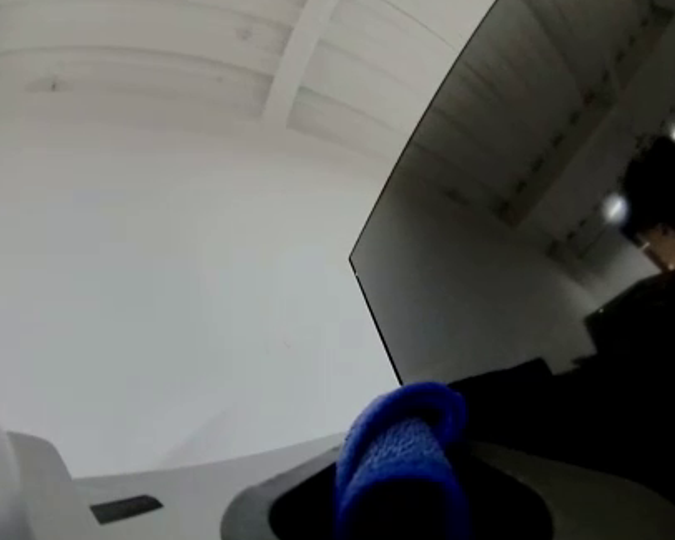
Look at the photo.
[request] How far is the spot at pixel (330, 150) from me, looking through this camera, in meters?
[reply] Roughly 1.023 m
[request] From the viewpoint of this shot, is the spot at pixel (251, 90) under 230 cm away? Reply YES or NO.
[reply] YES
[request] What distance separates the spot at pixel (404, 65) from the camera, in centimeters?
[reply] Roughly 102.6 cm
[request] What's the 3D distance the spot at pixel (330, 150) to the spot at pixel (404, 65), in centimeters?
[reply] Roughly 59.8 cm
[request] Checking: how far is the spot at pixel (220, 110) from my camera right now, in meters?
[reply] Roughly 1.026 m
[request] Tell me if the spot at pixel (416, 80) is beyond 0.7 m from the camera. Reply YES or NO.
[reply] YES
